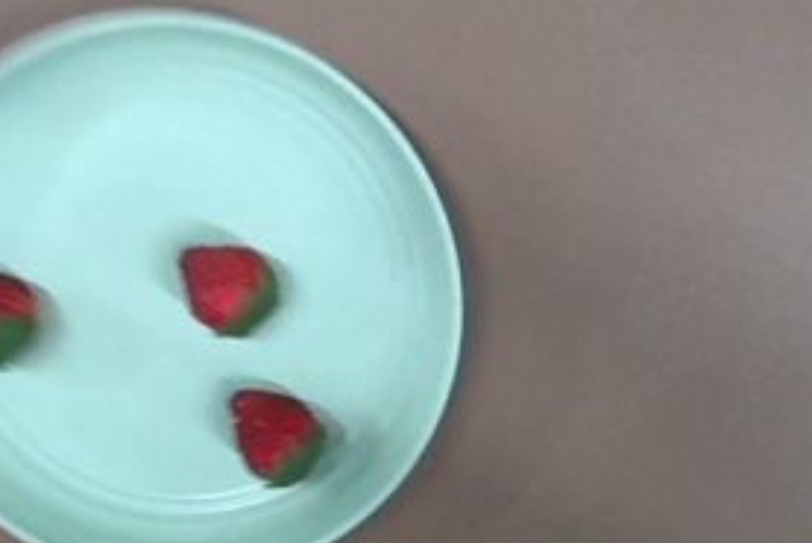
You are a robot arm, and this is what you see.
1. Of the left or right border of the picture, which does the plate at (118, 139) sit away from?
Right
2. With a single light equally far from each, which of the plate at (118, 139) or the strawberry at (277, 429) would shade a tinier patch of the surface behind it?
The strawberry
3. Suppose the picture is rotated 270 degrees clockwise. Is the strawberry at (277, 429) then in the bottom or top half?
Bottom
4. Should a claim that the plate at (118, 139) takes up less space than the strawberry at (277, 429) be corrected?
Yes
